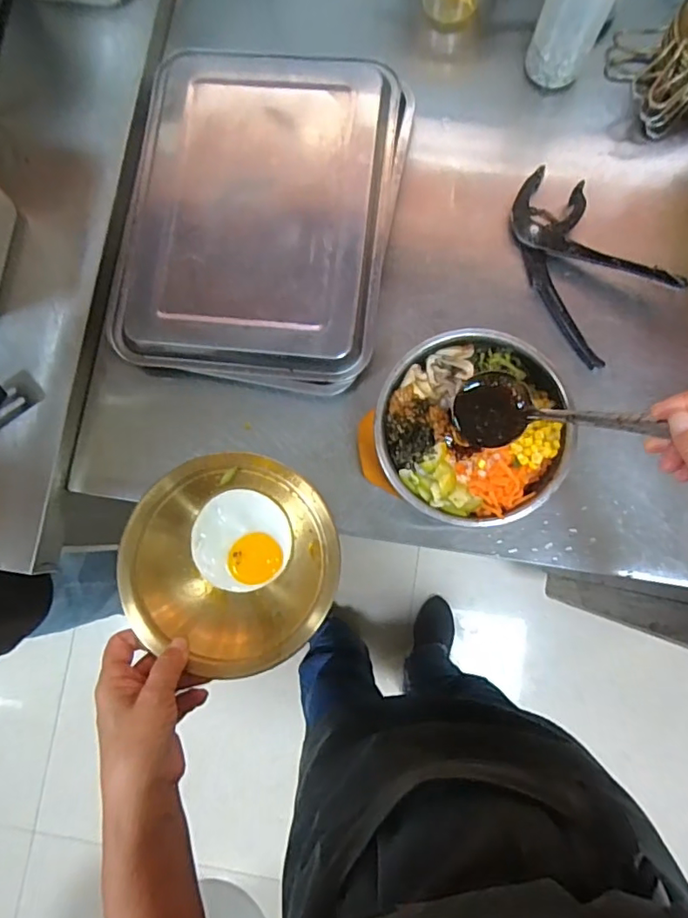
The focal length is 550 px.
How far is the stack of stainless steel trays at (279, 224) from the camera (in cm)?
62.9
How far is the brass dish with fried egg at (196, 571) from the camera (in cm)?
45.7
